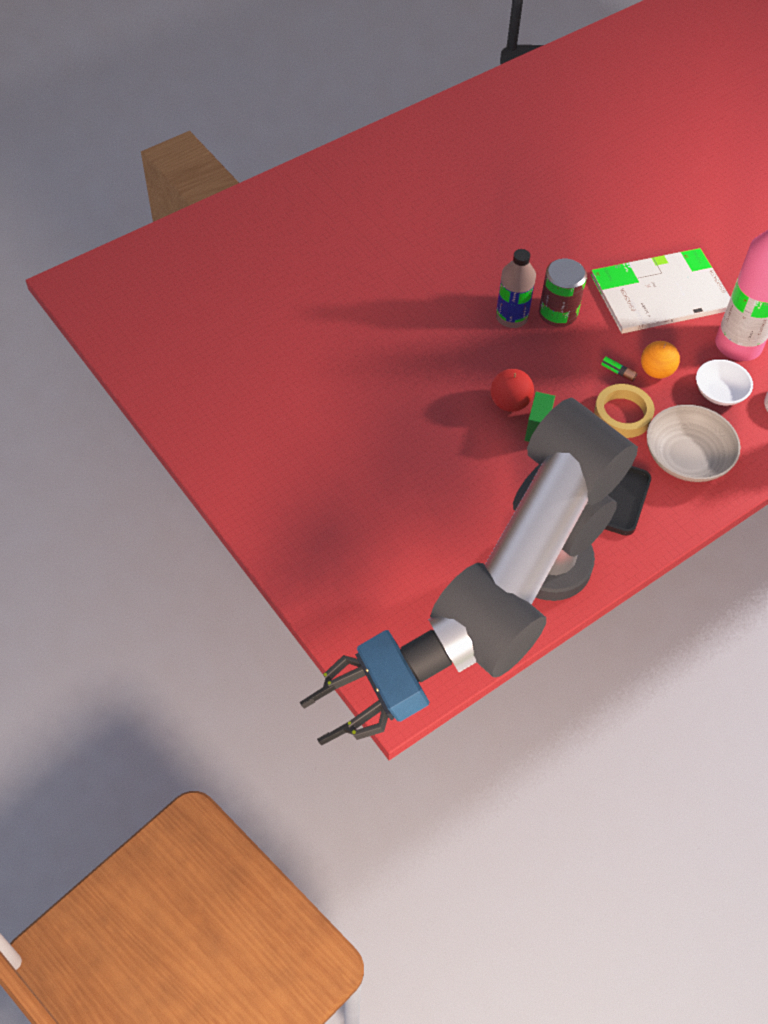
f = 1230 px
Of the battery seen at [619, 368] and pixel [605, 795], the more distant from the viewpoint is pixel [605, 795].
From the viewpoint of this photo, the bottle seen at [516, 290] is 2.20 m away.
The estimated depth of the book seen at [661, 290] from the camera is 2.33 m.
